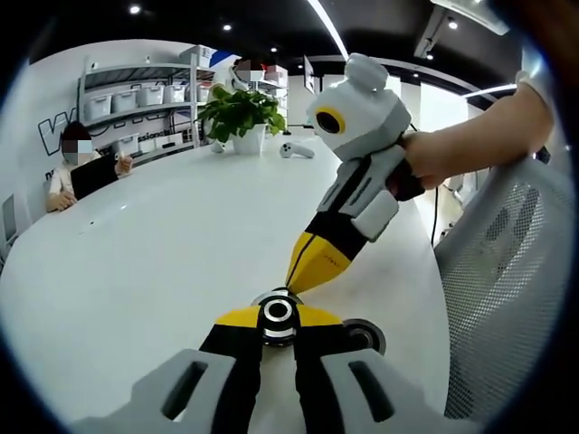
From the metal wheel at x=278, y=317, how far is the spot at pixel x=226, y=305? Roughly is fine. -> Around 2in.
need distance the spot at pixel x=307, y=66 to the spot at pixel x=146, y=149
Roughly is fine. -> Around 82in.
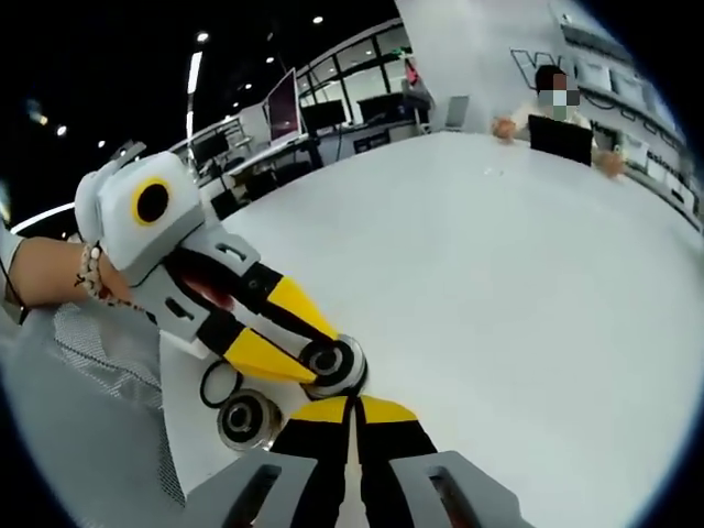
From the spot at pixel x=341, y=314, how far is the wheel at x=248, y=420? Roughly is fine. -> Around 4in.
need distance the spot at pixel x=422, y=413 to the spot at pixel x=261, y=107
Roughly is fine. -> Around 220in.
